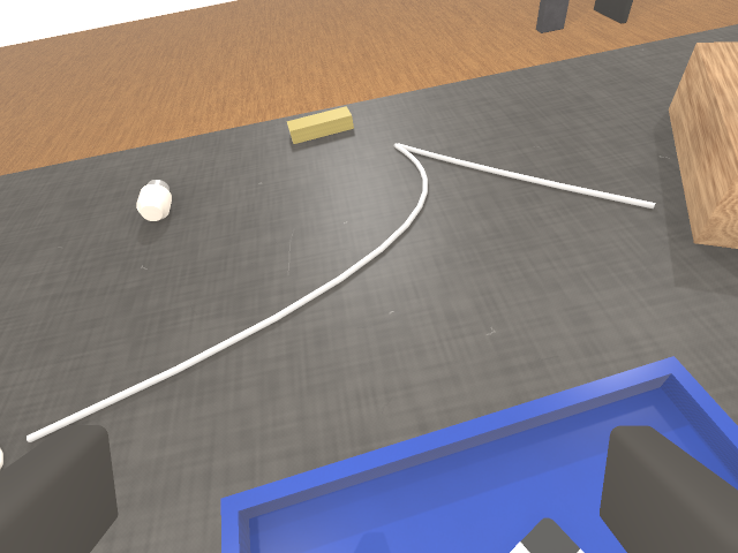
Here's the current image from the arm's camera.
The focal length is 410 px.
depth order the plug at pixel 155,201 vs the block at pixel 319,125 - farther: block
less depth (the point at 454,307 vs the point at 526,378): point at 526,378
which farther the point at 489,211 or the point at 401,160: point at 401,160
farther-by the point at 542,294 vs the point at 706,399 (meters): 0.065
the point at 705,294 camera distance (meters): 0.220
